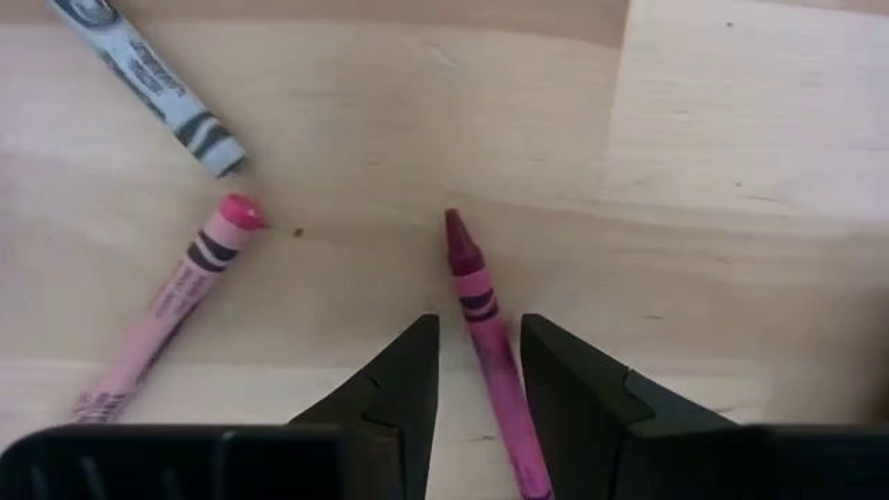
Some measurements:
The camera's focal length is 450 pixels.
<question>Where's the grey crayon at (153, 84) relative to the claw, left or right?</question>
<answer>left</answer>
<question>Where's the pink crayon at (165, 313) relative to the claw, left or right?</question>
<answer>left</answer>
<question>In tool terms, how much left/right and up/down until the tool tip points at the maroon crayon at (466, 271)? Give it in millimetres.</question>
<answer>5 left, 16 up</answer>
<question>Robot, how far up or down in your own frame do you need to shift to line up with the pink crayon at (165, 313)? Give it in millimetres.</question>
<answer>8 up</answer>
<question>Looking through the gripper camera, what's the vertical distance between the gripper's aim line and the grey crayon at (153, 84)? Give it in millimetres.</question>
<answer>56 up</answer>
